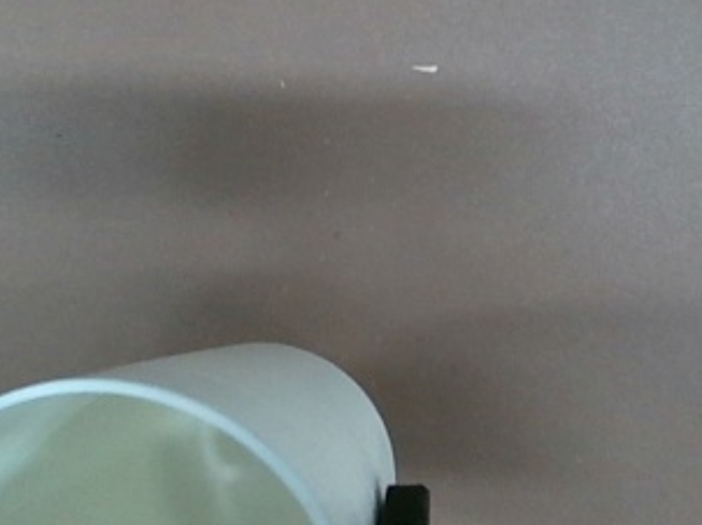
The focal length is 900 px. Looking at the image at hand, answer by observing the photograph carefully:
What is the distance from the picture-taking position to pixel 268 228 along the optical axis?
0.816ft

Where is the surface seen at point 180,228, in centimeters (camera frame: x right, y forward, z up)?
(-4.6, 25.3, 1.0)

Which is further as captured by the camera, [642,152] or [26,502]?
[642,152]

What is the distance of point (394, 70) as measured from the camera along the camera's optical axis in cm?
23.7

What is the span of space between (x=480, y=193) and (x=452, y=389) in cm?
5.4

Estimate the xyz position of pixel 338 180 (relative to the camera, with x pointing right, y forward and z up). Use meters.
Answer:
(-0.003, 0.244, 0.022)

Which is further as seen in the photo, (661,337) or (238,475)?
(661,337)

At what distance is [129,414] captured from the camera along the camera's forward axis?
0.19m

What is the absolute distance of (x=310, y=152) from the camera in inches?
9.60

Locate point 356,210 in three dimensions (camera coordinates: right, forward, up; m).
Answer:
(0.002, 0.244, 0.014)

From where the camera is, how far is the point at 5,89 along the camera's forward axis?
0.25 m

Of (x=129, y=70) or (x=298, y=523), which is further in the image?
(x=129, y=70)

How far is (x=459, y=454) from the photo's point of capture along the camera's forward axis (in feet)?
0.82

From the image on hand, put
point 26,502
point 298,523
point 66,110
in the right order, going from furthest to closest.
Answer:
1. point 66,110
2. point 298,523
3. point 26,502

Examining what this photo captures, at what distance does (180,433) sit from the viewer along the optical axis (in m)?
0.20

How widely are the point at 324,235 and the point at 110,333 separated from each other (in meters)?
0.07

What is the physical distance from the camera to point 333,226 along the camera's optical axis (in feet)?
0.81

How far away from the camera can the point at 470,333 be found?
0.24 meters

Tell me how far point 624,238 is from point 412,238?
57 mm

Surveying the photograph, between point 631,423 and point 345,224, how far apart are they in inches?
3.73

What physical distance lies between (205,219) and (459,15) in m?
0.09

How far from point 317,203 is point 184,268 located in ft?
0.14

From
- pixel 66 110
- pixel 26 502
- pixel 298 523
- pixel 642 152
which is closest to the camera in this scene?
pixel 26 502
